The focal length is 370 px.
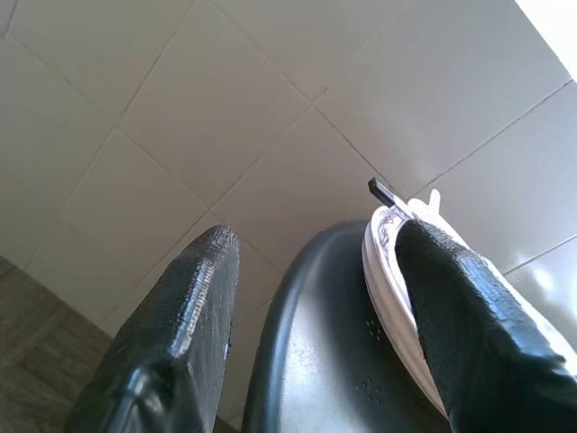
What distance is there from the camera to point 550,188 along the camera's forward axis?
50.9 cm

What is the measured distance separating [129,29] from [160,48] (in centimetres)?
4.9

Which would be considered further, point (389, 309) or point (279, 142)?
point (279, 142)

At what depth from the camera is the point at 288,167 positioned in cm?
55.5

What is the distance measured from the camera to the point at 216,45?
49.4cm

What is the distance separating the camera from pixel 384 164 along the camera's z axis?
20.88 inches

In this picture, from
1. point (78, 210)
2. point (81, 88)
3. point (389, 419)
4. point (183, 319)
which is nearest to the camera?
point (183, 319)

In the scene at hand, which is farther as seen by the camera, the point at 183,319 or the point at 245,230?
the point at 245,230

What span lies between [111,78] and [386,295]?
0.507 meters

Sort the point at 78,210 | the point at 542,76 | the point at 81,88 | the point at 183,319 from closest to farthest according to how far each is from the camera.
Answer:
the point at 183,319
the point at 542,76
the point at 81,88
the point at 78,210

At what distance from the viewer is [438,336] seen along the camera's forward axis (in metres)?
0.076

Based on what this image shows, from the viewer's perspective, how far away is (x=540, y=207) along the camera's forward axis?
524 mm

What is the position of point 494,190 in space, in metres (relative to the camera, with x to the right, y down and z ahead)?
(0.296, -0.028, 0.524)

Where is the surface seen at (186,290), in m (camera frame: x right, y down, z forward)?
(-0.019, 0.015, 0.066)

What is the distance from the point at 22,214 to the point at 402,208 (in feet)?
2.483

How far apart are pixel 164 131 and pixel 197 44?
0.464 feet

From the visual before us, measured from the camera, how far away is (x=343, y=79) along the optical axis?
0.485 m

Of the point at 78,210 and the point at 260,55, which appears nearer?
the point at 260,55

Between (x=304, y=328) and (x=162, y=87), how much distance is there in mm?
449

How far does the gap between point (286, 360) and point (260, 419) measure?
0.111ft

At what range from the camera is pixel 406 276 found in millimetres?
97

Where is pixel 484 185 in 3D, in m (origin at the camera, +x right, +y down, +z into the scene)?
(0.280, -0.036, 0.522)

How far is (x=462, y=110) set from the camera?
1.574 feet
